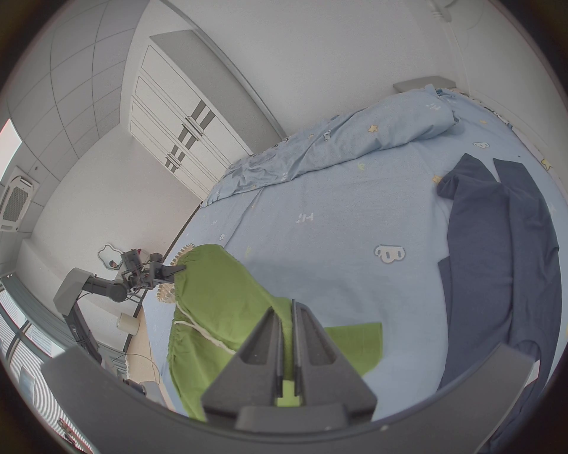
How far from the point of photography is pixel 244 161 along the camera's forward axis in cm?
111.0

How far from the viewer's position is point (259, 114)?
1323 mm

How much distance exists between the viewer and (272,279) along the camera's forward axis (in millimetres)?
342

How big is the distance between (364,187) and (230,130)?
3.992 ft

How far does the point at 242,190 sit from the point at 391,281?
0.79 meters

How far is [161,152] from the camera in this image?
62.72 inches

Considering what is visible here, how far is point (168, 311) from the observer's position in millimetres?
525

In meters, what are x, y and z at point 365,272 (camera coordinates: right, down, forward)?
(0.137, 0.076, 0.234)

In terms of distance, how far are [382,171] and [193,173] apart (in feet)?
6.92

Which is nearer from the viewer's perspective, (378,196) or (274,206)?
(378,196)

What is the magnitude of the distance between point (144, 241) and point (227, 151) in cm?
264.2

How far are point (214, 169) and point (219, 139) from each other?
1.450ft

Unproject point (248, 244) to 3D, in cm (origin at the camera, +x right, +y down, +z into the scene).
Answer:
(-11.2, 5.4, 48.2)

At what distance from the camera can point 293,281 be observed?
0.31 m

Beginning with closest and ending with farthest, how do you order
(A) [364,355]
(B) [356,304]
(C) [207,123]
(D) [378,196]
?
(A) [364,355]
(B) [356,304]
(D) [378,196]
(C) [207,123]

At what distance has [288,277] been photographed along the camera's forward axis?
0.32 metres

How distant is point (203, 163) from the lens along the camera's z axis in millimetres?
1559

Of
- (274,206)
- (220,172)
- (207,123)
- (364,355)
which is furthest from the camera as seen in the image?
(220,172)

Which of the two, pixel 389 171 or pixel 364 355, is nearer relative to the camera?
pixel 364 355

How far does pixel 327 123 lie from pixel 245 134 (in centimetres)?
86.0

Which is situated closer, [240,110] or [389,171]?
[389,171]

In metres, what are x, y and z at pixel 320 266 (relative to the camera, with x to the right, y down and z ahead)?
(0.073, 0.076, 0.293)

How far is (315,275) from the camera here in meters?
0.29
